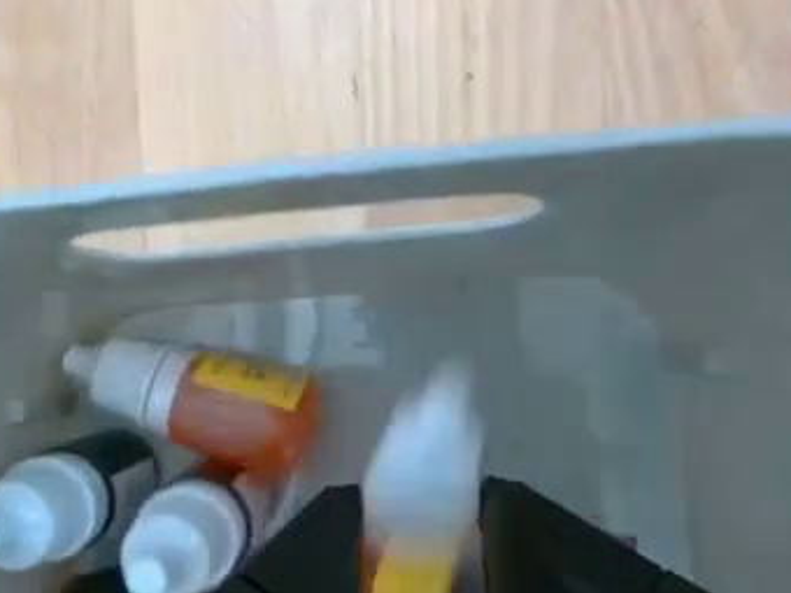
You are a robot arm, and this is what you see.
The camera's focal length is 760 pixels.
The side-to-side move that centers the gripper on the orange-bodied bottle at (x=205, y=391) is 3.4 centimetres left.
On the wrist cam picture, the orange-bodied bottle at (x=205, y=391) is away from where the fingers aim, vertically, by 0.7 centimetres up.
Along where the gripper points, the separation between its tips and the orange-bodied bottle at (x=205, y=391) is 2.5 centimetres.
